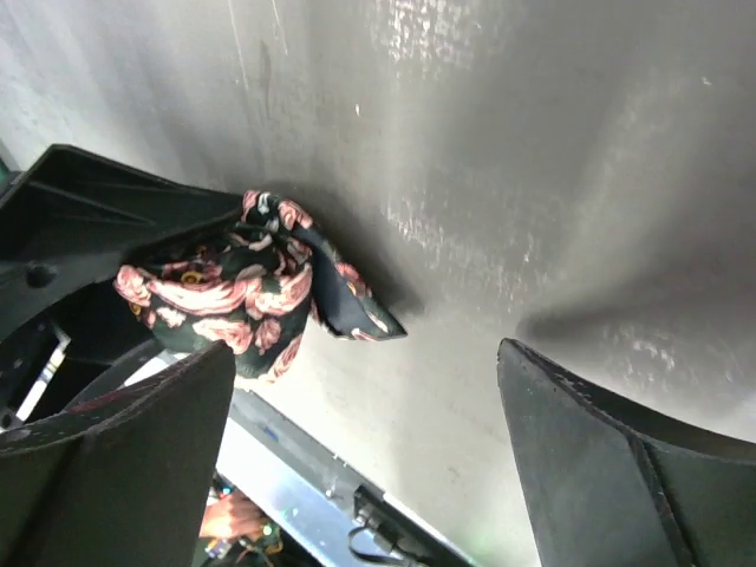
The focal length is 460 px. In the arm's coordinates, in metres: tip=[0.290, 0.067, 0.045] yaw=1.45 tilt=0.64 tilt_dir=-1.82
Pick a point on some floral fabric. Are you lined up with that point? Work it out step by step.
Floral fabric: pixel (242, 286)
Going straight down, the gripper lands at: (422, 289)
Error right in the image ~ -0.054 m
Error up in the image ~ -0.001 m
Image right, in the arm's axes = (cos(yaw), sin(yaw)) = (cos(1.45), sin(1.45)) = (0.121, 0.993)
Image up, in the arm's axes = (-sin(yaw), cos(yaw)) = (-0.993, 0.121)
Move = error right * image right + error up * image up = -0.054 * (0.121, 0.993) + (-0.001) * (-0.993, 0.121) = (-0.006, -0.054) m
Goal = tip + move = (0.290, 0.067) + (-0.006, -0.054) = (0.284, 0.013) m
Distance to move = sqrt((-0.006)**2 + (-0.054)**2) = 0.054 m
Lined up (within 0.02 m)? 0.054 >= 0.02, so no
